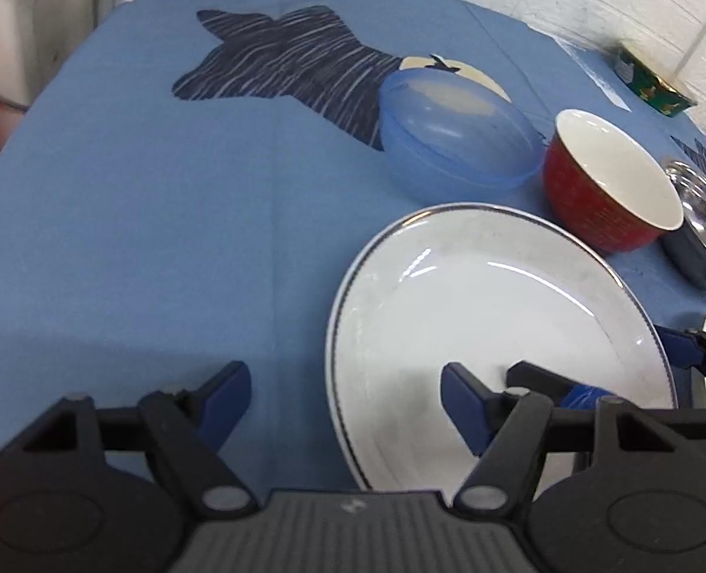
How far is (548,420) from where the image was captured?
8.8cm

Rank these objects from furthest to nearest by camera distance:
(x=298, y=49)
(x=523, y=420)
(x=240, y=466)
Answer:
(x=298, y=49) > (x=240, y=466) > (x=523, y=420)

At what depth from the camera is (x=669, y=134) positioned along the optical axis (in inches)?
18.59

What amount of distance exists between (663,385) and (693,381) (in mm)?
45

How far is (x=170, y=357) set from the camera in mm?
161

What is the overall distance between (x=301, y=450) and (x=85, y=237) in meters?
0.14

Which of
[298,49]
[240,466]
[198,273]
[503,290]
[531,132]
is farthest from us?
[298,49]

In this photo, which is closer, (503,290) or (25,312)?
(25,312)

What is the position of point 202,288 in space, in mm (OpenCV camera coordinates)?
(-64, 1, 181)

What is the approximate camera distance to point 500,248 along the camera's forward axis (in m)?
0.21

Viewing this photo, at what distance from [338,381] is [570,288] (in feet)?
0.46

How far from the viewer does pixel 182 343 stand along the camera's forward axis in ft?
0.54

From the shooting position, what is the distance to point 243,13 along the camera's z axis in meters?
0.33

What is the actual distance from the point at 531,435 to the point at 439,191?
16.8 centimetres

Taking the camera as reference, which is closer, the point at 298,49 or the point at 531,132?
the point at 531,132

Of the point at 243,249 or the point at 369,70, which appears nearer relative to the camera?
the point at 243,249

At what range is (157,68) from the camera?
0.849ft

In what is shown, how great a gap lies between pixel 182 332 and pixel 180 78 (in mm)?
189

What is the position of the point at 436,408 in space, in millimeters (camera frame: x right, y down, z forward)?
(33, 49, 168)

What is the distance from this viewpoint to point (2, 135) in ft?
1.21

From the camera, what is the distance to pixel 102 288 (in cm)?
16.7

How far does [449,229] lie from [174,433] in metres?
0.15

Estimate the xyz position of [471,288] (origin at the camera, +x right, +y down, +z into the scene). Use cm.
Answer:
(5.5, 0.1, 20.0)
